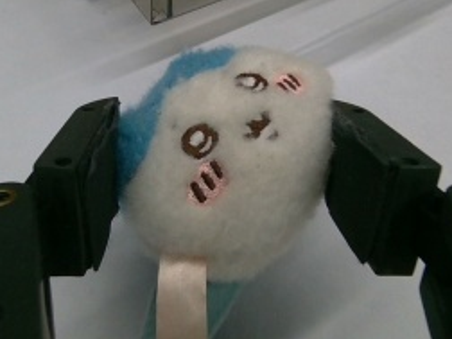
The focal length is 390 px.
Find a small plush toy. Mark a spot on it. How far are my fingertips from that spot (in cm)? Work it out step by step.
Where the fingertips would meet: at (227, 151), depth: about 11.4 cm
Small plush toy: at (223, 147), depth: about 7.5 cm
Ahead = object depth - fingertip depth = 7.5 - 11.4 = -3.9 cm
Right of the fingertips: about -0.4 cm
Down from the fingertips: about -0.3 cm
Distance = sqrt(ahead^2 + right^2 + down^2) = sqrt((-3.9)^2 + (-0.4)^2 + (-0.3)^2) = 3.9 cm
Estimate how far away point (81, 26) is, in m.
0.182
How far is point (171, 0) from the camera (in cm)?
13.2
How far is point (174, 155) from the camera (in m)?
0.076
